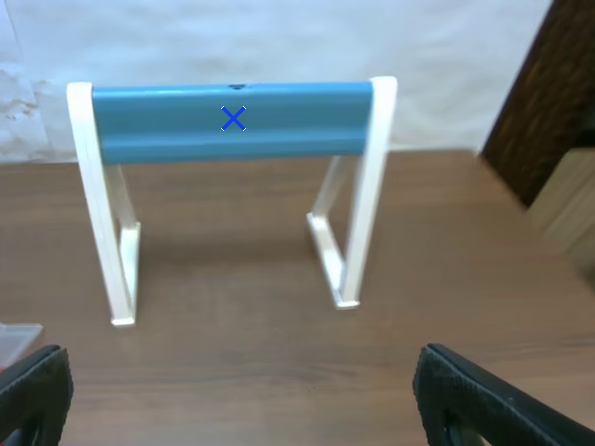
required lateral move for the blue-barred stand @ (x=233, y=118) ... Left
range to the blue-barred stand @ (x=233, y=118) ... 38 centimeters
